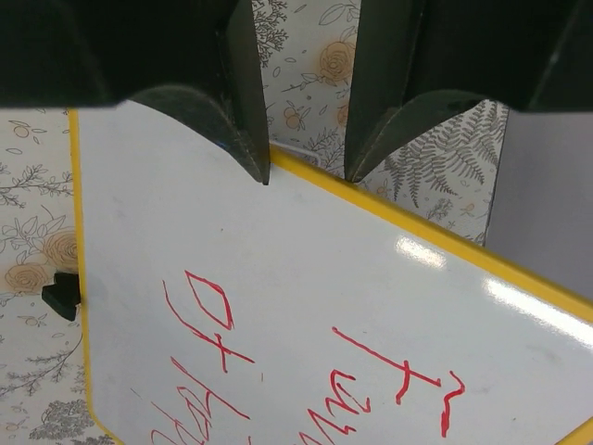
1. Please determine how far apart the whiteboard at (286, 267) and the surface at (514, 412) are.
Best guess: 10.5 cm.
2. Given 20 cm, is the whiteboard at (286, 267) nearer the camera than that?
yes
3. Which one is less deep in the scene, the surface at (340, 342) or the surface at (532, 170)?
The surface at (340, 342) sits closer.
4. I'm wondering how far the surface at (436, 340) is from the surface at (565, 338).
About 4.2 cm.
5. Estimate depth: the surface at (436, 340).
The depth is 13.9 cm.
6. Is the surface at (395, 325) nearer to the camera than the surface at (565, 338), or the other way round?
Closer: the surface at (565, 338)
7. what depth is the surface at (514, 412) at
Somewhere near 13.7 cm.
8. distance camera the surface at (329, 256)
Approximately 14.9 cm.
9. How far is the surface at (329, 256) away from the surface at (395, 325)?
Looks like 3.8 cm.
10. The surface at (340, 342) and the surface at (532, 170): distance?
My estimate is 30.2 cm.
